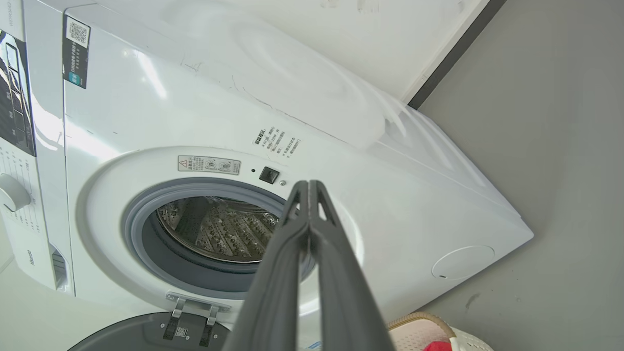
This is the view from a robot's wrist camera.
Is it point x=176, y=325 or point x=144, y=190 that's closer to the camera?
Point x=144, y=190.
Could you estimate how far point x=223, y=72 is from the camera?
0.277 metres.
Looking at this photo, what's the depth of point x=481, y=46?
0.747 metres.
